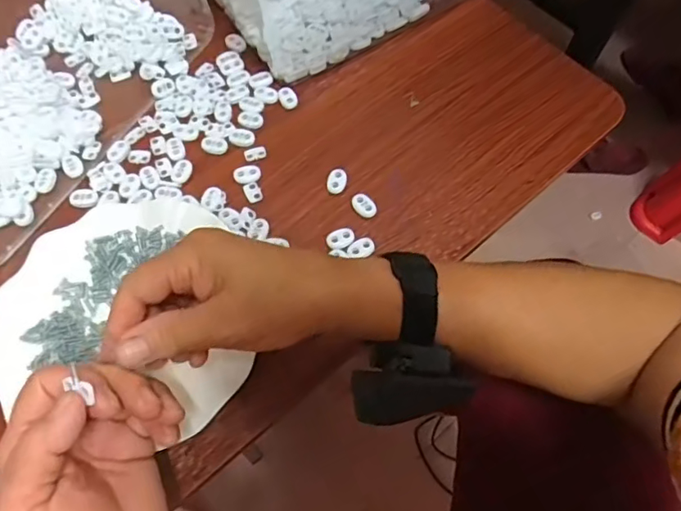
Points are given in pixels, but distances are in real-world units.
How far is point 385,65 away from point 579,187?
0.683 metres

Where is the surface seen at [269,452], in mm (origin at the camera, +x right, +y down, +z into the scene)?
(-116, 321, 857)

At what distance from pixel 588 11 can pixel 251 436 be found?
21.11 inches

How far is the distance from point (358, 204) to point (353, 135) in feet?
0.239

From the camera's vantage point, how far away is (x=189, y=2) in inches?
20.03

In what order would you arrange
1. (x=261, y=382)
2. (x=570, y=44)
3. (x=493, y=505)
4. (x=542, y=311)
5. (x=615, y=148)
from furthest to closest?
(x=615, y=148), (x=570, y=44), (x=493, y=505), (x=261, y=382), (x=542, y=311)

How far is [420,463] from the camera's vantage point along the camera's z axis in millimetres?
865

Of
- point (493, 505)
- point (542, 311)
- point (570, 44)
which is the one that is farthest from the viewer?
point (570, 44)

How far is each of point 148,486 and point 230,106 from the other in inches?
12.38

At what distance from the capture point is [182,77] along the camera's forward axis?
1.556 feet

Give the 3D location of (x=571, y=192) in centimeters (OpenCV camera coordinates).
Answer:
(45.2, -12.4, 102.6)

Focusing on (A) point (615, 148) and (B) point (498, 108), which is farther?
(A) point (615, 148)

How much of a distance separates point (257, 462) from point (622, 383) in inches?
26.57

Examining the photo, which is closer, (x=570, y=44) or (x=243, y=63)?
(x=243, y=63)

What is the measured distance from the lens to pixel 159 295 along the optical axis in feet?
0.902

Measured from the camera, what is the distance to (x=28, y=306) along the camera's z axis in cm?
37.8

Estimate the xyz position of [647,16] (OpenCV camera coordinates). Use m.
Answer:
(0.635, -0.493, 1.084)

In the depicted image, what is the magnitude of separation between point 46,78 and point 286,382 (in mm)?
351

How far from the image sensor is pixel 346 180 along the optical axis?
1.426 ft

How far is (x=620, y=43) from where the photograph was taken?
44.61 inches

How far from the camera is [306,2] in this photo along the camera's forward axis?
1.605ft

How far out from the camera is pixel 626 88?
1.191 metres
